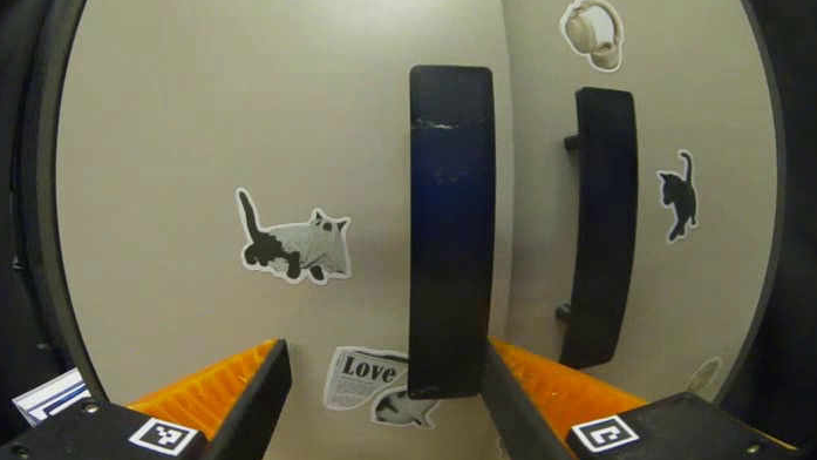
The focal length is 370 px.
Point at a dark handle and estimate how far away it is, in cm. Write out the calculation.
Pixel: (454, 154)
Opposite edges: (410, 232), (494, 232)
Size in pixels = 494 - 410 = 84 px
Physical size: about 2.8 cm
Distance from the camera = focal length * physical size / size in pixels = 370 * 2.8 / 84 = 12.3 cm
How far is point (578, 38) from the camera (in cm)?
16.5
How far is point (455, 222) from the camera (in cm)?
11.9
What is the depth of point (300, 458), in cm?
15.3
